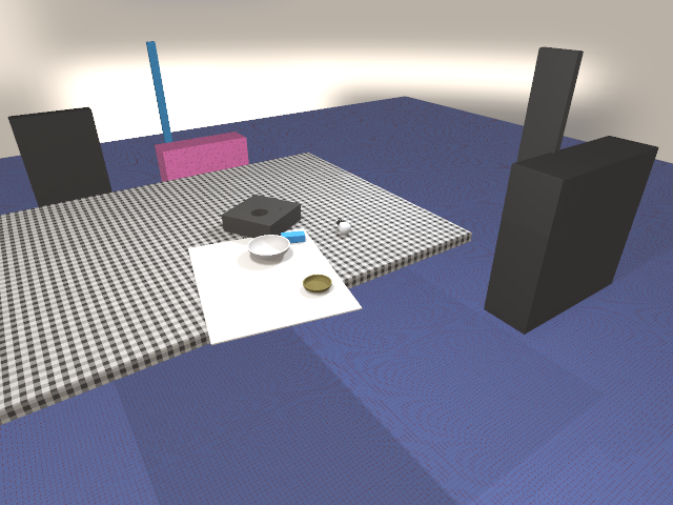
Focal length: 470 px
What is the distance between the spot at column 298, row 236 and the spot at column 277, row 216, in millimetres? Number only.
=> 80
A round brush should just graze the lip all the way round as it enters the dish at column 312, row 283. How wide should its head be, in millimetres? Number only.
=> 53
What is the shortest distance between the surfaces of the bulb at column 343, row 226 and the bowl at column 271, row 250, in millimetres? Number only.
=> 142
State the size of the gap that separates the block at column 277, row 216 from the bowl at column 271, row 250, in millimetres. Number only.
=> 11
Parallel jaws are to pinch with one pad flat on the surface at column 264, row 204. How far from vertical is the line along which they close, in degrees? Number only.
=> 2
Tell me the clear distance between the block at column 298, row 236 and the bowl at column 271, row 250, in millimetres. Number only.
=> 9
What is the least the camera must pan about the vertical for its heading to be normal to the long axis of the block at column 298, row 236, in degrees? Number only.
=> 11
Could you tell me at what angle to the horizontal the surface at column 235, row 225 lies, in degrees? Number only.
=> 90
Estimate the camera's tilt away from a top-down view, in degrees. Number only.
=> 60
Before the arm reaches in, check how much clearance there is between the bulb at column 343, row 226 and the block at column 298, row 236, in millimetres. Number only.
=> 87
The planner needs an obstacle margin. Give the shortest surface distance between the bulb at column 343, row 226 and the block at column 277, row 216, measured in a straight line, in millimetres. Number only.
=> 104
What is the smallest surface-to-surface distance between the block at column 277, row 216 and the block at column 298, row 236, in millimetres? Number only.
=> 13
